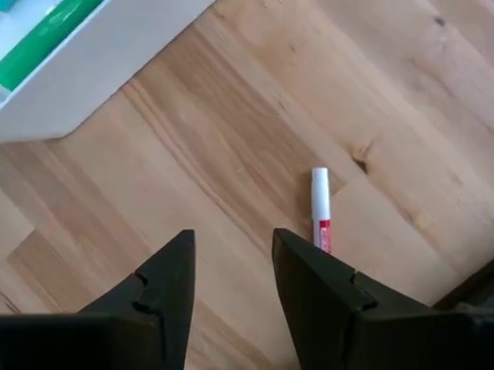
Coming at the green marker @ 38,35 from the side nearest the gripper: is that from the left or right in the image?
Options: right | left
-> right
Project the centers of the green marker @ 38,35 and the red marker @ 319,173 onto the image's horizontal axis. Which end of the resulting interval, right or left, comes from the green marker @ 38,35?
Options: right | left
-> left
